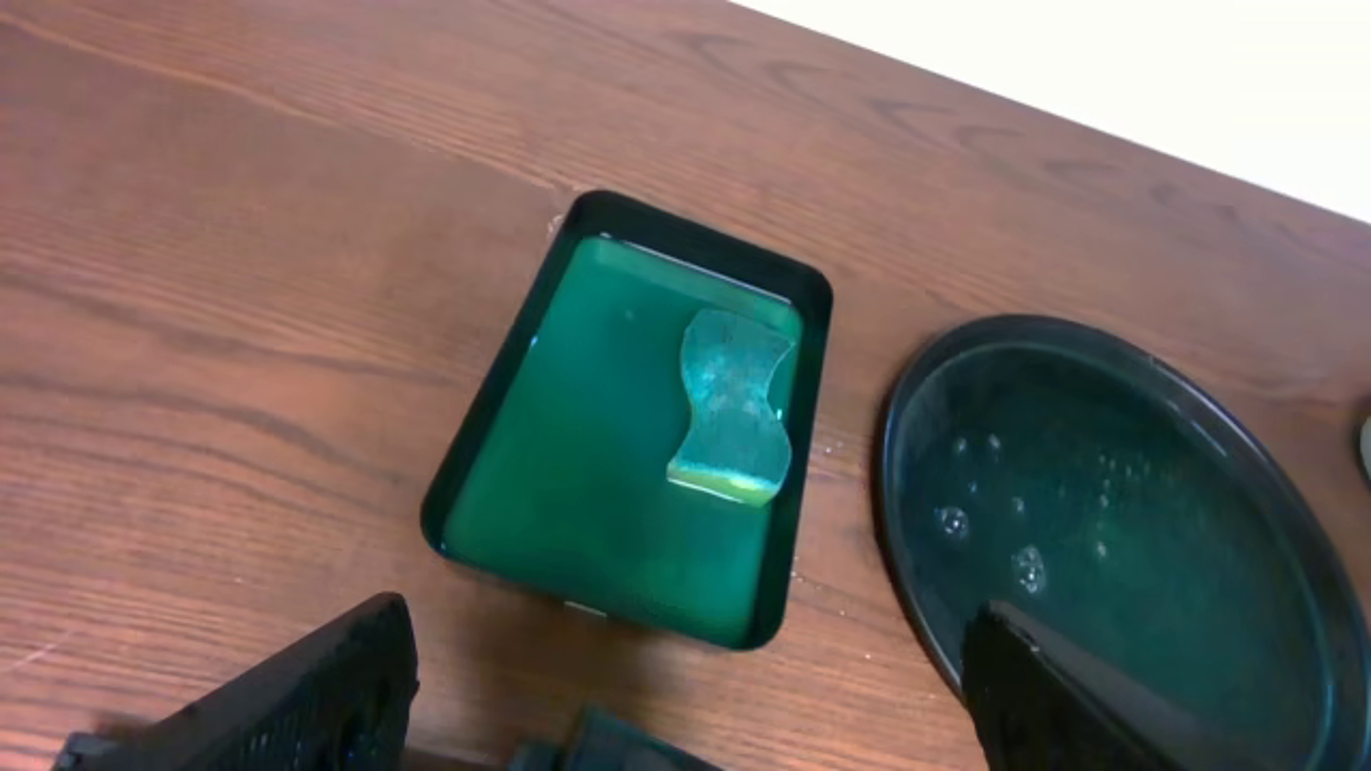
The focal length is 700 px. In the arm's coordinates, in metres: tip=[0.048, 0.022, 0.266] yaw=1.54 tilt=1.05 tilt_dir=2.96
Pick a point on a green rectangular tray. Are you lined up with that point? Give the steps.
Green rectangular tray: pixel (560, 512)
Where the gripper would land if it went straight down: below the picture
Error right in the picture ≈ -0.001 m
Error up in the picture ≈ 0.126 m
Picture right, in the arm's axes = (cos(yaw), sin(yaw)) = (cos(1.54), sin(1.54)) = (0.031, 1.000)
Picture up, in the arm's axes = (-sin(yaw), cos(yaw)) = (-1.000, 0.031)
Move = error right × picture right + error up × picture up = -0.001 × (0.031, 1.000) + 0.126 × (-1.000, 0.031) = (-0.126, 0.003) m
Goal = tip + move = (0.048, 0.022) + (-0.126, 0.003) = (-0.078, 0.025) m
Length of the move = √((-0.126)² + 0.003²) = 0.126 m
Lined up (within 0.02 m)? 0.126 ≥ 0.02, so no
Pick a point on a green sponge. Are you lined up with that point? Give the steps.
Green sponge: pixel (731, 461)
Where the gripper would land if it went straight down: below the picture
Error right in the picture ≈ 0.089 m
Error up in the picture ≈ 0.157 m
Picture right, in the arm's axes = (cos(yaw), sin(yaw)) = (cos(1.54), sin(1.54)) = (0.031, 1.000)
Picture up, in the arm's axes = (-sin(yaw), cos(yaw)) = (-1.000, 0.031)
Move = error right × picture right + error up × picture up = 0.089 × (0.031, 1.000) + 0.157 × (-1.000, 0.031) = (-0.154, 0.094) m
Goal = tip + move = (0.048, 0.022) + (-0.154, 0.094) = (-0.106, 0.116) m
Length of the move = √((-0.154)² + 0.094²) = 0.180 m
Lined up (within 0.02 m)? 0.180 ≥ 0.02, so no
